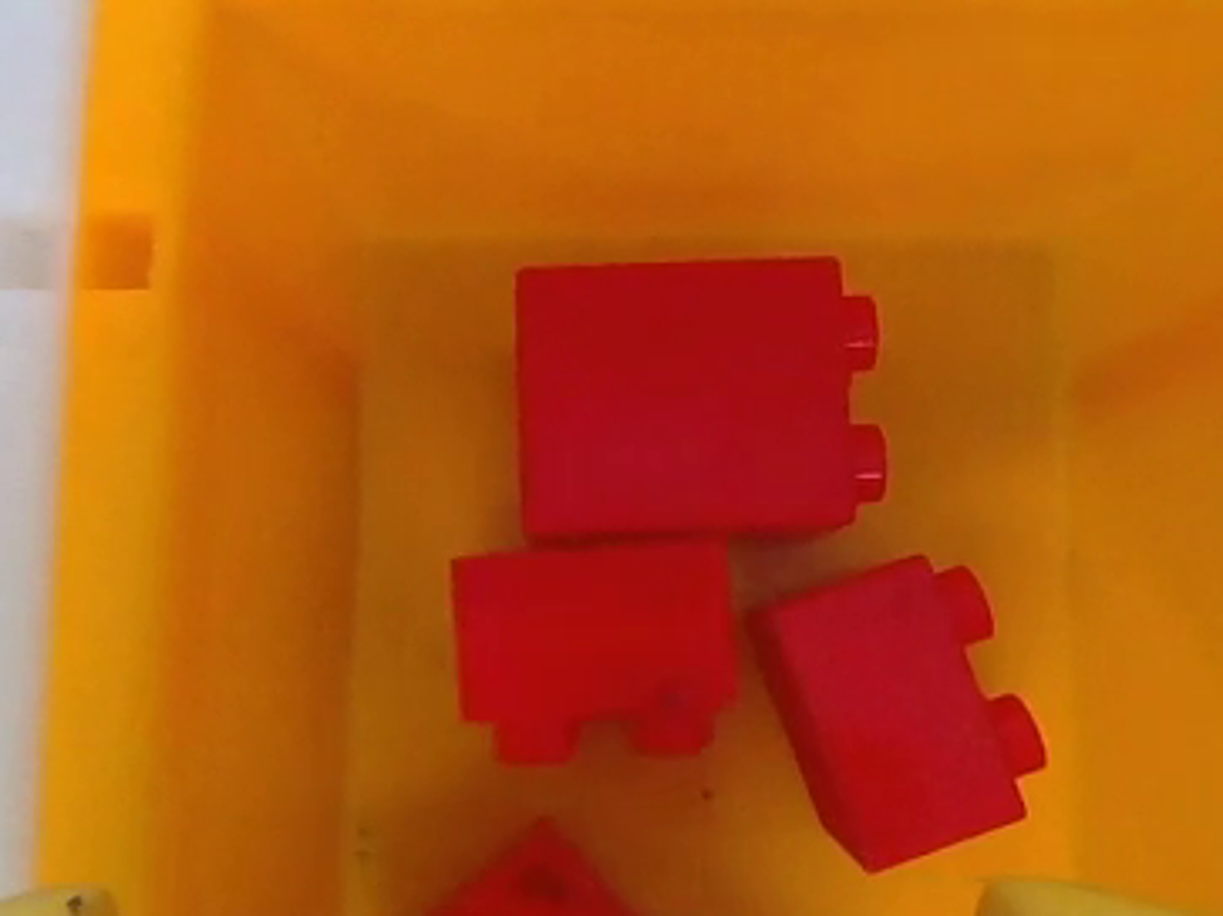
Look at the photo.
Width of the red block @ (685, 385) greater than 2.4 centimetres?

yes

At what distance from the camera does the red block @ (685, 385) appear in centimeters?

Close to 15.4 centimetres.

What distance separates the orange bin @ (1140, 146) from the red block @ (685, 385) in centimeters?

Best guess: 5.6 centimetres.

